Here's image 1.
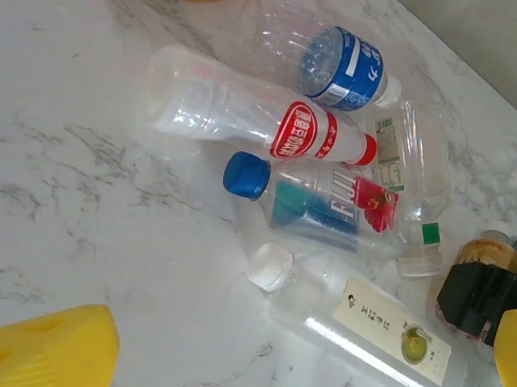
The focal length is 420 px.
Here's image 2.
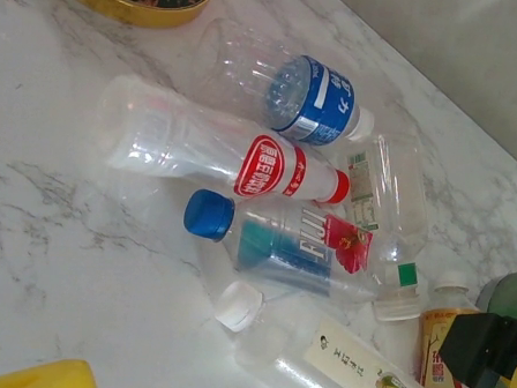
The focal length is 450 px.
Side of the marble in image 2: left.
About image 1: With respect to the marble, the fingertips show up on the right side of the frame.
